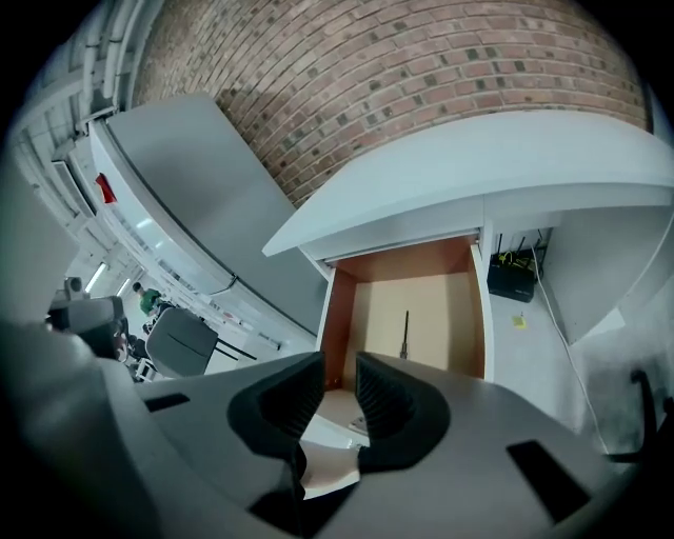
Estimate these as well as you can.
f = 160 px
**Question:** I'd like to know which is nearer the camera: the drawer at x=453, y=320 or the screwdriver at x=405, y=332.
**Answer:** The drawer.

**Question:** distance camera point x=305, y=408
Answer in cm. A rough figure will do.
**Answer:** 8 centimeters.

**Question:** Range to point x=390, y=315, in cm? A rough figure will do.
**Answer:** 34 centimeters.

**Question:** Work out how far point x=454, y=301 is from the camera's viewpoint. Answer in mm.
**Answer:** 275 millimeters.

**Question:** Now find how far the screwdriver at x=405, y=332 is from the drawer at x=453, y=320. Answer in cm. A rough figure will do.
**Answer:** 10 centimeters.

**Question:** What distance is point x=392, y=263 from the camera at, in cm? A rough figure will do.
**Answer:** 31 centimeters.

